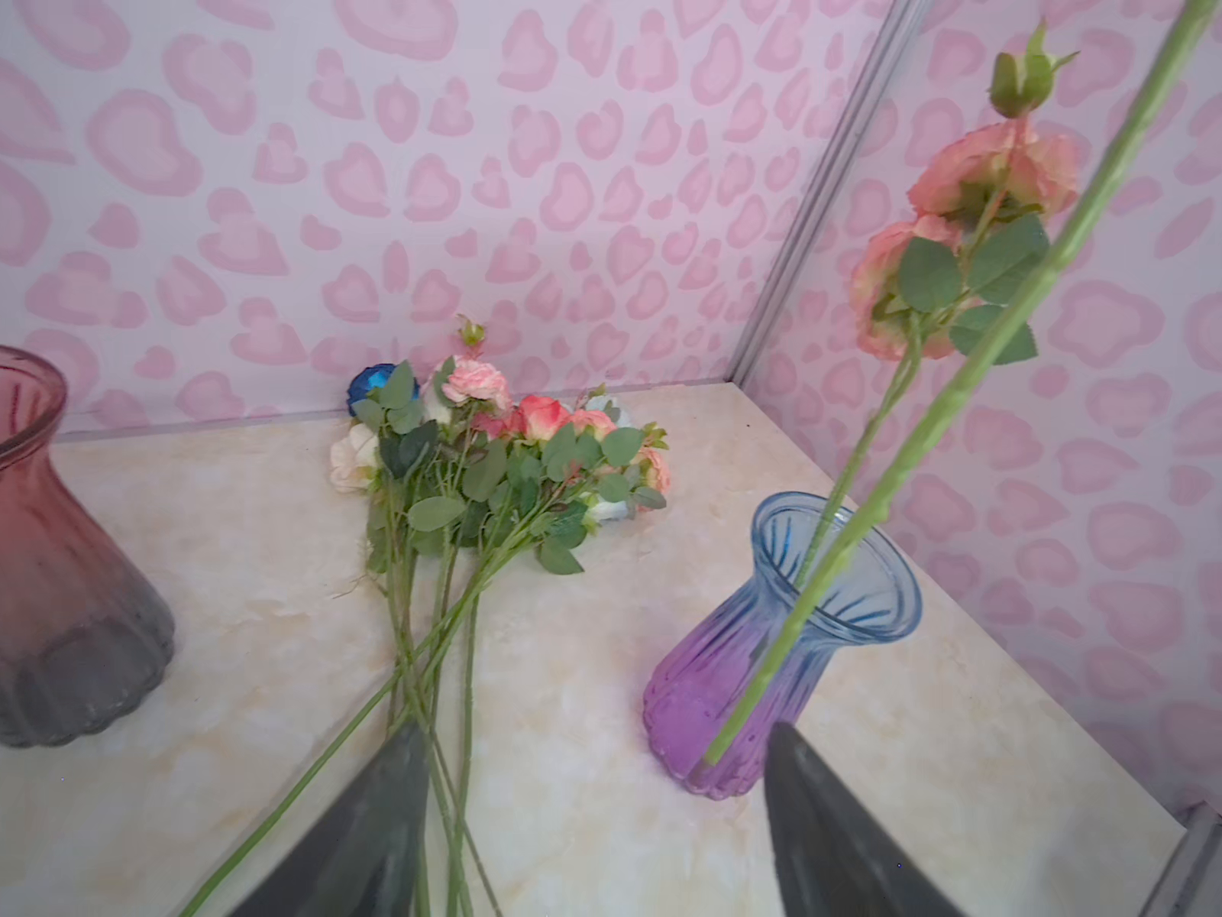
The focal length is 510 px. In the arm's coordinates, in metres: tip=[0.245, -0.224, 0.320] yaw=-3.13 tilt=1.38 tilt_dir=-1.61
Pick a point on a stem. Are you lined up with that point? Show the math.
Stem: at (909, 364)
Going straight down, the gripper lands: below the picture
Error right in the picture: about 0.195 m
Error up in the picture: about 0.222 m
Picture right, in the arm's axes = (cos(yaw), sin(yaw)) = (cos(-3.13), sin(-3.13)) = (-1.000, -0.012)
Picture up, in the arm's axes = (-sin(yaw), cos(yaw)) = (0.012, -1.000)
Move = error right * picture right + error up * picture up = 0.195 * (-1.000, -0.012) + 0.222 * (0.012, -1.000) = (-0.192, -0.224) m
Goal = tip + move = (0.245, -0.224) + (-0.192, -0.224) = (0.053, -0.448) m
Length of the move = sqrt((-0.192)^2 + (-0.224)^2) = 0.295 m
Lined up (within 0.02 m)? 0.295 >= 0.02, so no
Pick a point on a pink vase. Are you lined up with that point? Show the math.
Pink vase: at (43, 622)
Going straight down, the gripper lands: below the picture
Error right in the picture: about -0.248 m
Error up in the picture: about 0.129 m
Picture right, in the arm's axes = (cos(yaw), sin(yaw)) = (cos(-3.13), sin(-3.13)) = (-1.000, -0.012)
Picture up, in the arm's axes = (-sin(yaw), cos(yaw)) = (0.012, -1.000)
Move = error right * picture right + error up * picture up = -0.248 * (-1.000, -0.012) + 0.129 * (0.012, -1.000) = (0.250, -0.126) m
Goal = tip + move = (0.245, -0.224) + (0.250, -0.126) = (0.495, -0.350) m
Length of the move = sqrt(0.250^2 + (-0.126)^2) = 0.280 m
Lined up (within 0.02 m)? 0.280 >= 0.02, so no
